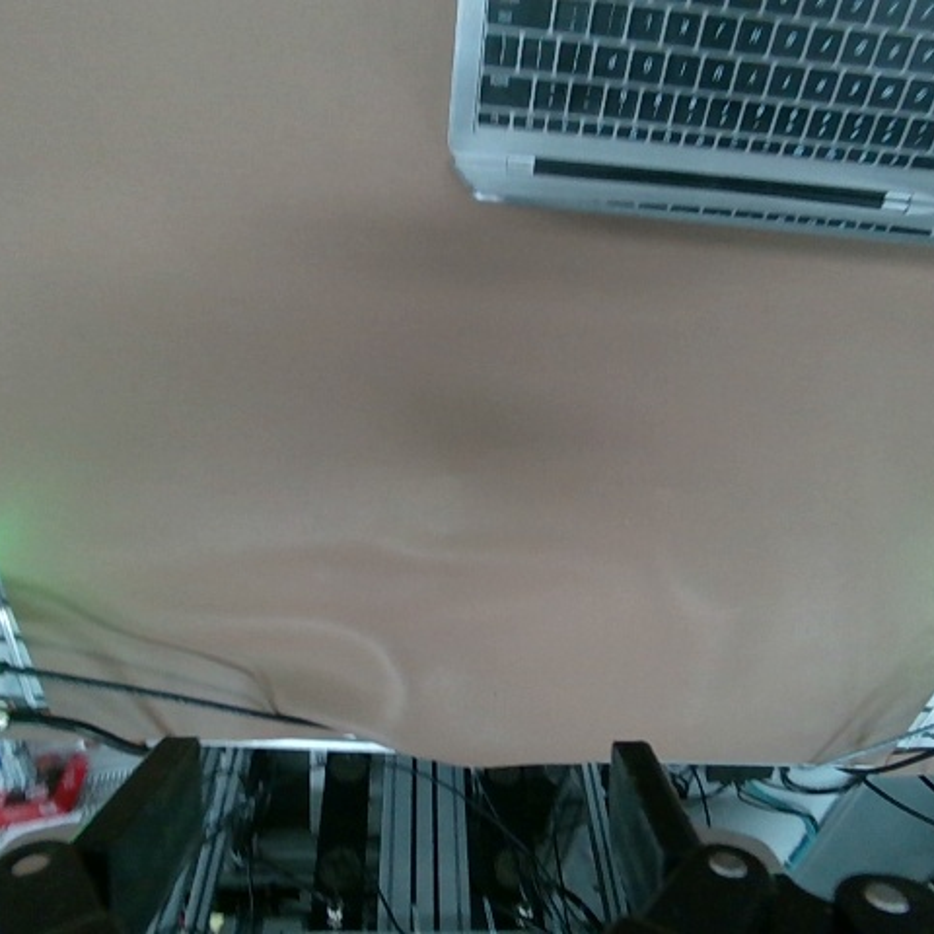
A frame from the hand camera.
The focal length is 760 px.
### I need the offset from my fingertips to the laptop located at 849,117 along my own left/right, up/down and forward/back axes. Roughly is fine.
9 inches right / 9 inches up / 10 inches forward

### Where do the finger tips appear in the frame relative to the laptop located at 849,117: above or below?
below

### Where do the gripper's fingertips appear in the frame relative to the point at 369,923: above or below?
above

